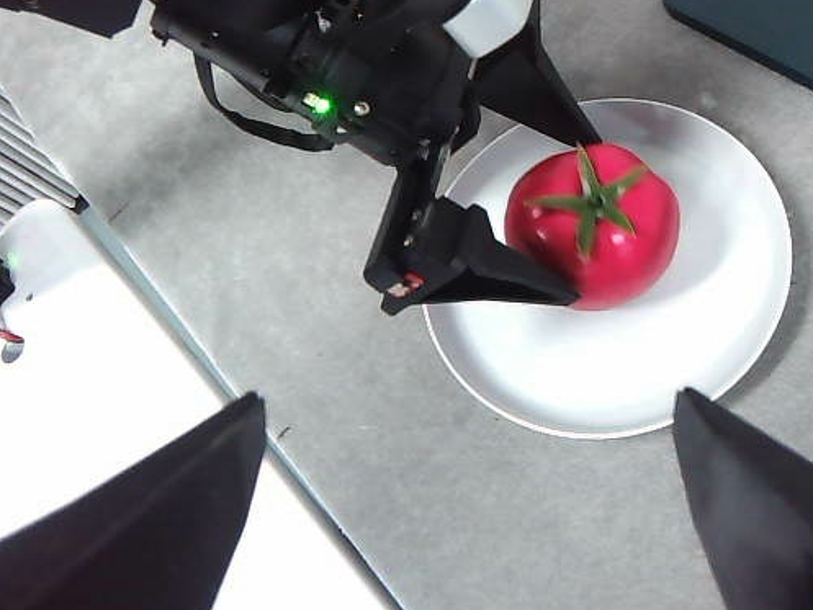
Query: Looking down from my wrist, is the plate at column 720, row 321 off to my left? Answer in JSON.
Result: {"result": false}
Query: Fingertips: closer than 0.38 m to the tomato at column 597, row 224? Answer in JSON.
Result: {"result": true}
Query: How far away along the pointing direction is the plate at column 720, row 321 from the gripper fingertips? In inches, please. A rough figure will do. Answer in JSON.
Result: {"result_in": 8}
